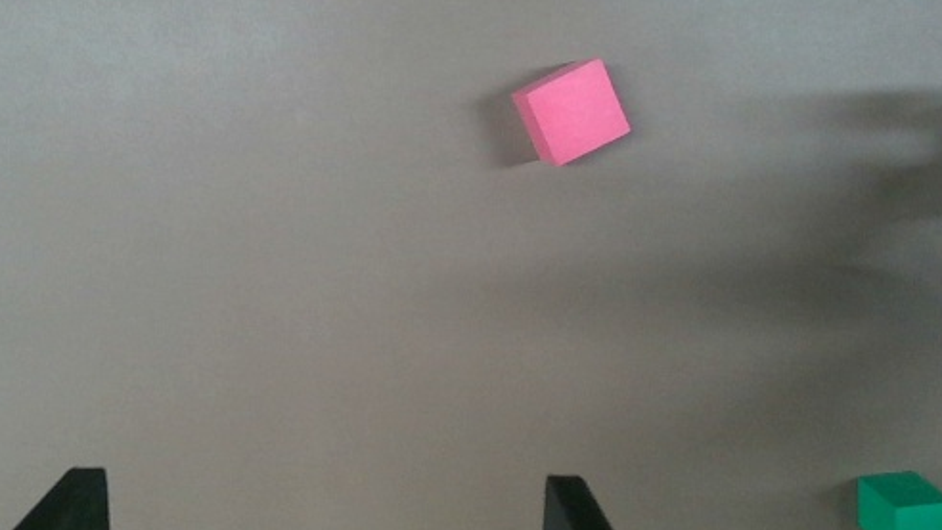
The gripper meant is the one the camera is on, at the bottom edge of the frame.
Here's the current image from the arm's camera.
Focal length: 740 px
Q: Estimate the distance from the fingertips to the red cube. Answer in millimeters. Leave out the unit.
A: 435
